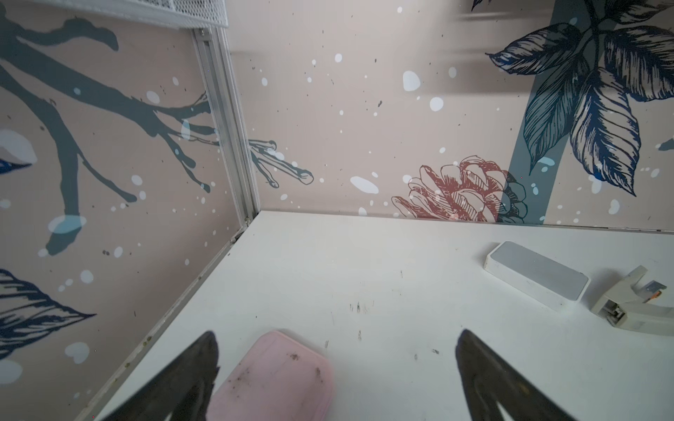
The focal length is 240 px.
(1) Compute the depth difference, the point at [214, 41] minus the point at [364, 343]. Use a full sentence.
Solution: The range offset of the point at [214, 41] beyond the point at [364, 343] is 13.0 cm.
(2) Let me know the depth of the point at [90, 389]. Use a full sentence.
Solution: Relative to the camera, the point at [90, 389] sits at a depth of 27.4 cm.
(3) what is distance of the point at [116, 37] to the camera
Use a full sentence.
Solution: The camera sees the point at [116, 37] at a depth of 28.5 cm.
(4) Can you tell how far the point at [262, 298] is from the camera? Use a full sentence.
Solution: From the lens, the point at [262, 298] is about 32.9 cm away.
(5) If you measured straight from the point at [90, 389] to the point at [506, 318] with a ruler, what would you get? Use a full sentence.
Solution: The actual distance between the point at [90, 389] and the point at [506, 318] is close to 50.1 cm.
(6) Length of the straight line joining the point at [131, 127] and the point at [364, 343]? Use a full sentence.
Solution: distance from the point at [131, 127] to the point at [364, 343] is roughly 38.8 cm
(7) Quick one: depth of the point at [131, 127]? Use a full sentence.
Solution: Seen from the camera, the point at [131, 127] lies at a depth of 30.7 cm.
